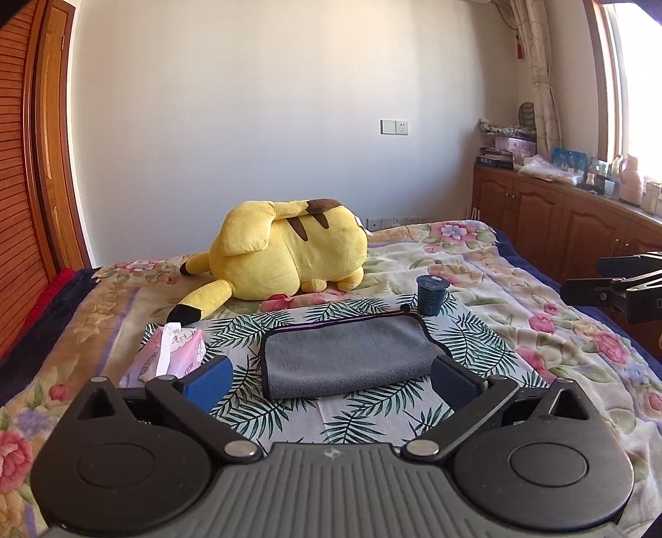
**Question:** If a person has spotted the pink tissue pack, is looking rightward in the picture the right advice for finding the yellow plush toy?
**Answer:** yes

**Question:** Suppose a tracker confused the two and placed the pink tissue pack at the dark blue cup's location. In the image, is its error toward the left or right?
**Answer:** right

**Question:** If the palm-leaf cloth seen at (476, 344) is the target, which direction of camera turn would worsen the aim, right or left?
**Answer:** left

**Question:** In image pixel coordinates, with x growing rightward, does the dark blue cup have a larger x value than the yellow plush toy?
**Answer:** yes

